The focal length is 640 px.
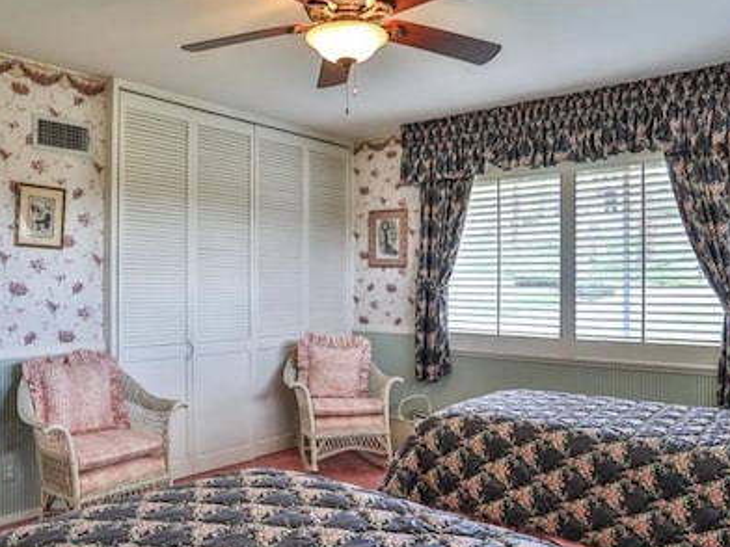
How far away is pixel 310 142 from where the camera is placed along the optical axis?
17.1ft

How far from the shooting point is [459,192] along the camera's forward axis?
4.94 meters

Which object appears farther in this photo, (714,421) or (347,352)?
(347,352)

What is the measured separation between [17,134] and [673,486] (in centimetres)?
362

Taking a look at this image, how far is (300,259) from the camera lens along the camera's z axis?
5141 millimetres

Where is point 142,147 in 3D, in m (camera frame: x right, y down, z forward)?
(-1.42, -0.80, 4.02)

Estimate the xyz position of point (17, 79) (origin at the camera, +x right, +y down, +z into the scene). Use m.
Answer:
(-1.94, -1.09, 3.48)

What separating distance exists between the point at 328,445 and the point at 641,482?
2366mm

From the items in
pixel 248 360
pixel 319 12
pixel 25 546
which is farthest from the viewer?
pixel 248 360

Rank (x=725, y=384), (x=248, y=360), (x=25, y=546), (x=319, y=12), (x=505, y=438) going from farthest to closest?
(x=248, y=360), (x=725, y=384), (x=505, y=438), (x=319, y=12), (x=25, y=546)

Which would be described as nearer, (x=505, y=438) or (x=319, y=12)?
(x=319, y=12)

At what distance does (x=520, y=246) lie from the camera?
15.5 feet

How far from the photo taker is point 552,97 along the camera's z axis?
176 inches

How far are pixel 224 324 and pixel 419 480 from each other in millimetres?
2055

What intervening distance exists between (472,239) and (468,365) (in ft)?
3.13

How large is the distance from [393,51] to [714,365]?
8.60ft

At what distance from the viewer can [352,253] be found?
220 inches

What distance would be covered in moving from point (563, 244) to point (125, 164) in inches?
116

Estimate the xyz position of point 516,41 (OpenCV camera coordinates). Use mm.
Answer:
(761, -1176, 3406)

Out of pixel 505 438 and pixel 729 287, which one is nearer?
pixel 505 438

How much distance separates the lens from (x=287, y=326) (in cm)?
504

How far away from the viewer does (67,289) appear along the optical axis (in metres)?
3.67

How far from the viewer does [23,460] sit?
345 cm
